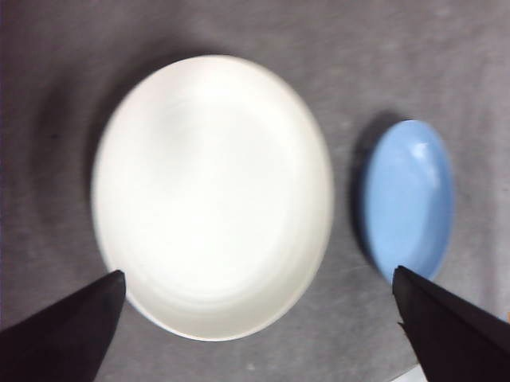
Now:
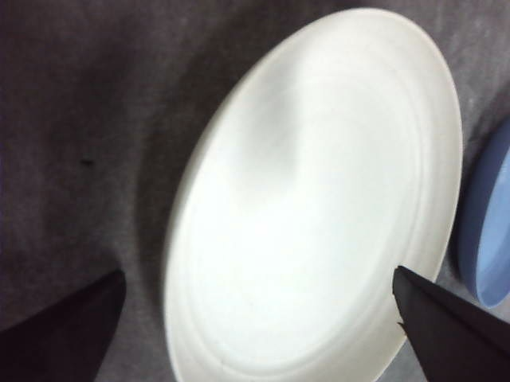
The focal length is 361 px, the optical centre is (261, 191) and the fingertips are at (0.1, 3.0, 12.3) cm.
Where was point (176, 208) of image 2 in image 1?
[96, 156]
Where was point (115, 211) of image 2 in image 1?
[70, 164]
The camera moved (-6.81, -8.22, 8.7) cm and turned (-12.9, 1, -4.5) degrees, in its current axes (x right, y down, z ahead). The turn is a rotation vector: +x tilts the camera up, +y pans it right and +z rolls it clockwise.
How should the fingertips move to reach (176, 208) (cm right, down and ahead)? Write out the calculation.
Match in image 1: (96, 156)
Lens distortion: small
Without the rotation = (96, 156) rotated by (12.9, -1, 4.5) degrees = (86, 56)
Disparity in y = 56 − 208 = -152 px
Pixels from centre = 56 − 191 = -135 px
Depth = (focal length × move down − pixels from centre × move ahead) ÷ disparity = (361 × (-8.22) − (-135) × 8.7) ÷ (-152) = (-2967.42 − (-1174.5)) ÷ (-152) = -1792.92 ÷ (-152) = 11.8 cm
Right of the camera = (x − centre x) × depth ÷ focal length = (176 − 261) × 11.8 ÷ 361 = -2.8 cm
Down from the camera = (y − centre y) × depth ÷ focal length = (208 − 191) × 11.8 ÷ 361 = 0.6 cm
Offset = (right, down, depth) − fingertips = (-2.8, 0.6, 11.8) − (0.1, 3.0, 12.3) = (-2.9, -2.4, -0.5) cm
Would the fingertips close on that exact spot? no
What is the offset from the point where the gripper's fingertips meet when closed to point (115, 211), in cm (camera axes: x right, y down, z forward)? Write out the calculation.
Match in image 1: (70, 164)
Lens distortion: small
Without the rotation = (70, 164) rotated by (12.9, -1, 4.5) degrees = (58, 62)
Disparity in y = 62 − 211 = -149 px
Pixels from centre = 62 − 191 = -129 px
Depth = (focal length × move down − pixels from centre × move ahead) ÷ disparity = (361 × (-8.22) − (-129) × 8.7) ÷ (-149) = (-2967.42 − (-1122.3)) ÷ (-149) = -1845.12 ÷ (-149) = 12.4 cm
Right of the camera = (x − centre x) × depth ÷ focal length = (115 − 261) × 12.4 ÷ 361 = -5.0 cm
Down from the camera = (y − centre y) × depth ÷ focal length = (211 − 191) × 12.4 ÷ 361 = 0.7 cm
Offset = (right, down, depth) − fingertips = (-5.0, 0.7, 12.4) − (0.1, 3.0, 12.3) = (-5.1, -2.3, 0.1) cm
Would the fingertips close on that exact spot? no
